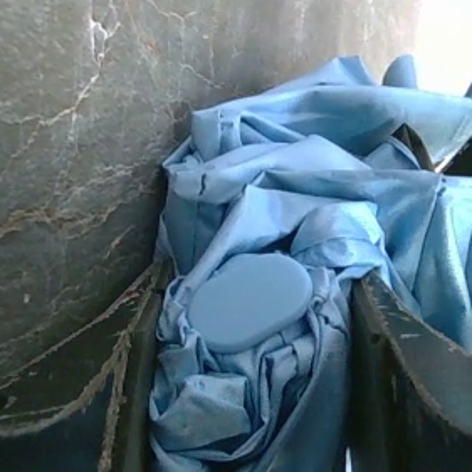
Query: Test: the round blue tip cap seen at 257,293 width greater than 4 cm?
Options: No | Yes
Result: No
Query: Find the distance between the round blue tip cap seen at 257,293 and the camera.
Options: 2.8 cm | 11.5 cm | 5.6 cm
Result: 11.5 cm
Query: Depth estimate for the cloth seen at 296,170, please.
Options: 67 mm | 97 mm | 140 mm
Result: 140 mm
